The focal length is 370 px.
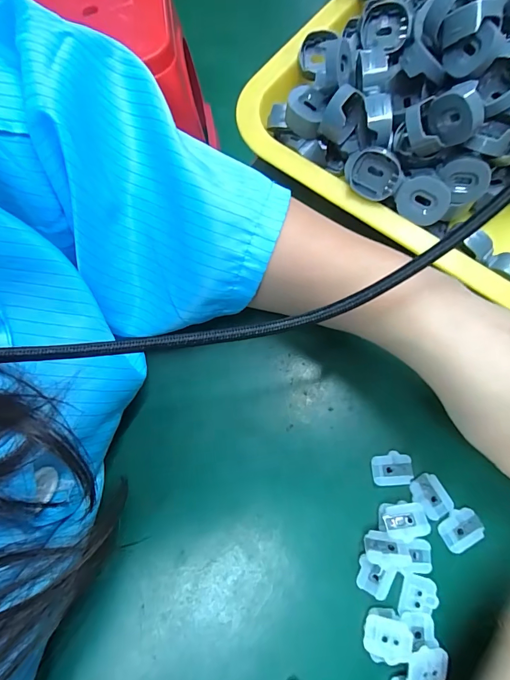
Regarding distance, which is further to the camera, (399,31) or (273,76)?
(273,76)

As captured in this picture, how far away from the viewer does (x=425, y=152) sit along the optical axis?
0.202 m

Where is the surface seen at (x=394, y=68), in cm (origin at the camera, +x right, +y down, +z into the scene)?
(8.5, -16.4, 22.0)

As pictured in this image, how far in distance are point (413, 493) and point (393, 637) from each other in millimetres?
66

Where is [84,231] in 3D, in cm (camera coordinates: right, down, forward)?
(-7.9, -5.1, 17.7)

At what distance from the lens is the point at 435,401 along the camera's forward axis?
8.55 inches

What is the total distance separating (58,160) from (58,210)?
2.2 cm

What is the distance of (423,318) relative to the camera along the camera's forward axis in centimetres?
15.3

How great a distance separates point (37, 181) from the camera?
0.168m

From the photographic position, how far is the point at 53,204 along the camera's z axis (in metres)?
0.174

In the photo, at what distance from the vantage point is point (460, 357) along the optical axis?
147 millimetres

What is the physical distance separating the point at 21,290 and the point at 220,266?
84 mm

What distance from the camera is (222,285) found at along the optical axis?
187 millimetres

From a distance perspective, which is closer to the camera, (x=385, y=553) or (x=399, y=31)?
(x=385, y=553)

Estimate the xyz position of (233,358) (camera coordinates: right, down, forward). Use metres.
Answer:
(-0.013, 0.011, 0.234)

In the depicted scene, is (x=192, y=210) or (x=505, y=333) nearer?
(x=505, y=333)

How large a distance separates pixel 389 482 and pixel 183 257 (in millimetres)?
162

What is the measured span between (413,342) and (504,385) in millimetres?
36

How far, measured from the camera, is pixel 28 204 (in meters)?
0.166

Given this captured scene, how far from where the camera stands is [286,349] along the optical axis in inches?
9.10

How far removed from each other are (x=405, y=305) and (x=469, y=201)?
0.360 ft

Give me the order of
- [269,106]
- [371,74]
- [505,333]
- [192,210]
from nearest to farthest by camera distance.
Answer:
[505,333], [192,210], [371,74], [269,106]

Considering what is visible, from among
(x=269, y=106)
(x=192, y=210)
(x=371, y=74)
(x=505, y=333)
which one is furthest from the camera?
(x=269, y=106)
